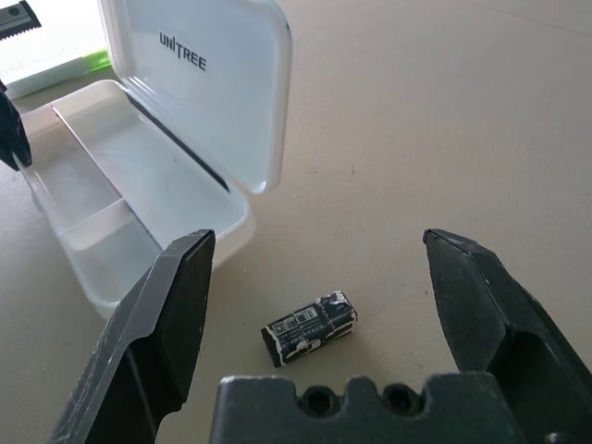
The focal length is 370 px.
**Who's closer to the camera, the spot at pixel (208, 313) or the spot at pixel (392, 375)?**
the spot at pixel (392, 375)

**The spot at pixel (177, 223) from the spot at pixel (208, 313), distance? Roughly is fine. Don't use digits.**
six centimetres

**Which has the larger depth value, the spot at pixel (427, 298) or the spot at pixel (177, 223)?**
the spot at pixel (177, 223)

**Estimate depth: the spot at pixel (467, 345). Roughly is fine. Don't use digits.**
nine centimetres

**As seen in the photo, which lies farther from the camera: the spot at pixel (511, 81) or the spot at pixel (135, 277)?**
the spot at pixel (511, 81)

**Next, the distance between the spot at pixel (511, 81) and the spot at pixel (467, 345). Roughly is fine. Don't use digits.**
thirty-one centimetres

